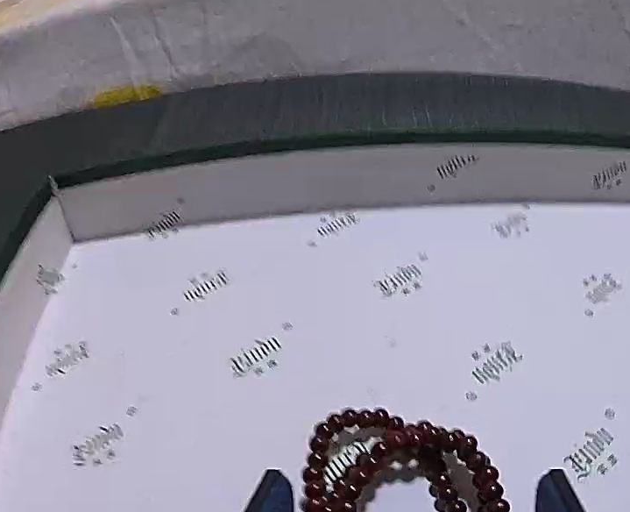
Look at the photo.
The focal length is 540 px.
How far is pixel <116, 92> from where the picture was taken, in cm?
around 44cm
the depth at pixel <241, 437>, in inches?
around 6in
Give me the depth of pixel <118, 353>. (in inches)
around 7in
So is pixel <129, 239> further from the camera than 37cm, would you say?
no
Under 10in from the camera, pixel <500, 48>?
no
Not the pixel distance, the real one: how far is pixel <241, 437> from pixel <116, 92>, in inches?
around 15in
